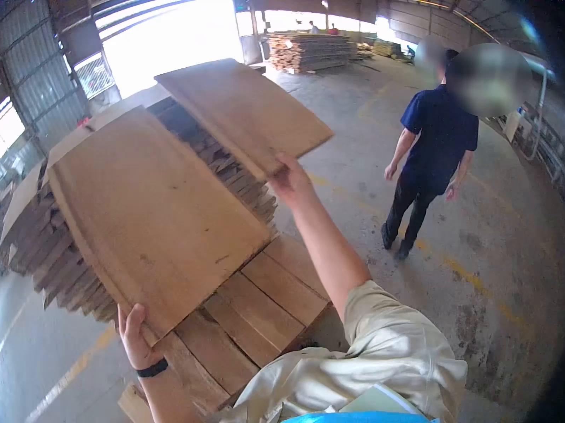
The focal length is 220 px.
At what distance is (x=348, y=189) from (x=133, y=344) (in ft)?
8.14

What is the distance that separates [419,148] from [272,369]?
1.40 m

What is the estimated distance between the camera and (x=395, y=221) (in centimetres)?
167.2

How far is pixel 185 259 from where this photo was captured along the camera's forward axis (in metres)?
0.33

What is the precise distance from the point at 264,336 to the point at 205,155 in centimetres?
86.3

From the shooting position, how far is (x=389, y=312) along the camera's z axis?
274 mm

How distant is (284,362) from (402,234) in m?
1.65

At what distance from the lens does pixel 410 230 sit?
5.327ft

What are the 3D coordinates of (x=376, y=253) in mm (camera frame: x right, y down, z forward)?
(862, 371, 1825)

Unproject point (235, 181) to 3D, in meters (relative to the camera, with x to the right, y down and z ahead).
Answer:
(-0.188, -0.121, 0.858)

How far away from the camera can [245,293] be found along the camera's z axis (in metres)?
1.08

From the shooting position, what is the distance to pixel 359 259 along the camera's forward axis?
418 mm

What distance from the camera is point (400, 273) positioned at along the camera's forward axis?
5.625ft

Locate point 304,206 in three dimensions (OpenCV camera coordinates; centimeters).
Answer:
(4.7, -1.1, 45.6)

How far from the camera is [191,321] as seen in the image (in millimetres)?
996

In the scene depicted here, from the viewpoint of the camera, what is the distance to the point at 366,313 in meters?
0.30
